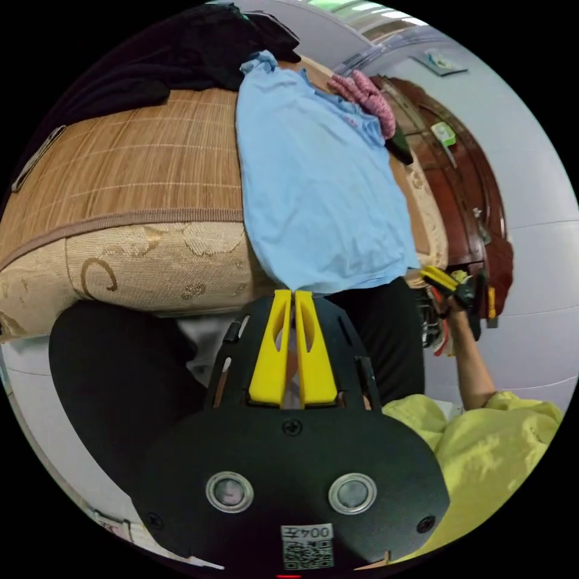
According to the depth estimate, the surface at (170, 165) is 4.9 inches from the camera.
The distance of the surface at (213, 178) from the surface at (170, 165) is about 2.1 inches.
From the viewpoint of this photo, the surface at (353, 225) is 10.9 inches away.
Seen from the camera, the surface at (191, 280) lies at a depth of 6.3 inches.
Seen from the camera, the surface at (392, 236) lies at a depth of 14.5 inches.
